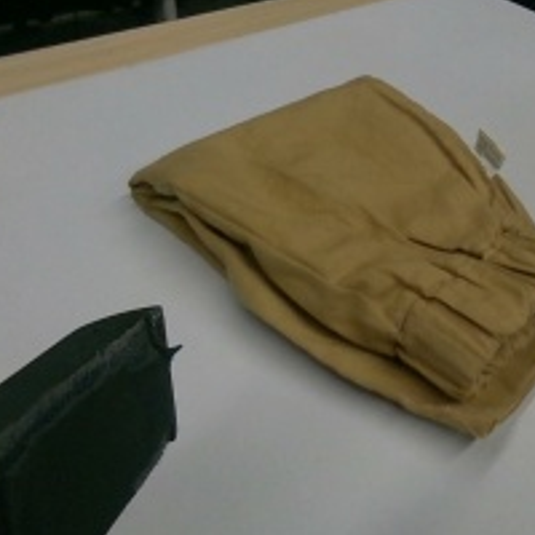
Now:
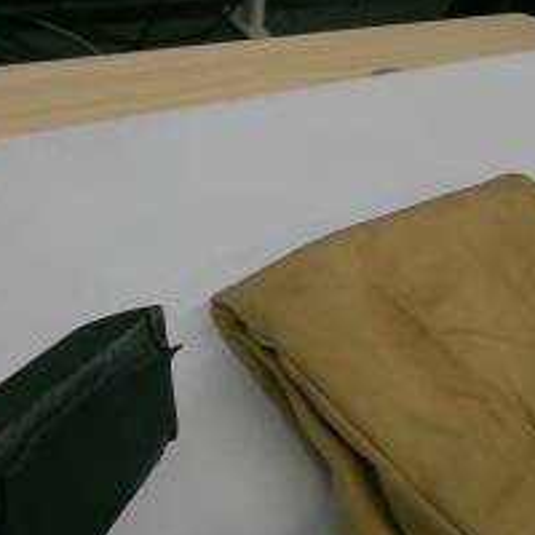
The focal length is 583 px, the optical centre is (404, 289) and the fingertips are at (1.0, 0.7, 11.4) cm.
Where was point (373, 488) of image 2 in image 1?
[249, 259]
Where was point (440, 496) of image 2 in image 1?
[291, 248]
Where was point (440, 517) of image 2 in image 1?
[291, 260]
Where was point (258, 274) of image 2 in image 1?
[161, 159]
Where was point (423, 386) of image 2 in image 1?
[291, 211]
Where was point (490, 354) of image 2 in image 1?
[340, 185]
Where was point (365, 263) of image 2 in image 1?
[242, 147]
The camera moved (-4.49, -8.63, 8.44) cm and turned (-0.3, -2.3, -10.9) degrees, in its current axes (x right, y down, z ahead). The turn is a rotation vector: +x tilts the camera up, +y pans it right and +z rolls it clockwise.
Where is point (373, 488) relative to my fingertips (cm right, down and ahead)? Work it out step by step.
Same point in image 1: (249, 259)
Lens distortion: small
Without the rotation = (249, 259) rotated by (0.3, 2.3, 10.9) degrees = (282, 230)
Disparity in y = 230 - 488 = -258 px
Pixels from centre = 230 - 289 = -59 px
Depth = (focal length * move down - pixels from centre * move ahead) / disparity = (583 * (-8.63) - (-59) * 8.44) / (-258) = (-5031.29 - (-497.96)) / (-258) = -4533.33 / (-258) = 17.6 cm
Right of the camera = (x - centre x) * depth / focal length = (373 - 404) * 17.6 / 583 = -0.9 cm
Down from the camera = (y - centre y) * depth / focal length = (488 - 289) * 17.6 / 583 = 6.0 cm
From the fingertips = (right, down, depth) - fingertips = (-0.9, 6.0, 17.6) - (1.0, 0.7, 11.4) = (-1.9, 5.3, 6.2) cm
If I closed now, would that point be between the fingertips? no
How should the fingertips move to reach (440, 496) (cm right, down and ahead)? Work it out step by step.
Same point in image 1: (291, 248)
Lens distortion: small
Without the rotation = (291, 248) rotated by (0.3, 2.3, 10.9) degrees = (325, 227)
Disparity in y = 227 - 496 = -269 px
Pixels from centre = 227 - 289 = -62 px
Depth = (focal length * move down - pixels from centre * move ahead) / disparity = (583 * (-8.63) - (-62) * 8.44) / (-269) = (-5031.29 - (-523.28)) / (-269) = -4508.01 / (-269) = 16.8 cm
Right of the camera = (x - centre x) * depth / focal length = (440 - 404) * 16.8 / 583 = 1.0 cm
Down from the camera = (y - centre y) * depth / focal length = (496 - 289) * 16.8 / 583 = 6.0 cm
From the fingertips = (right, down, depth) - fingertips = (1.0, 6.0, 16.8) - (1.0, 0.7, 11.4) = (0.0, 5.3, 5.4) cm
If I closed now, would that point be between the fingertips? no
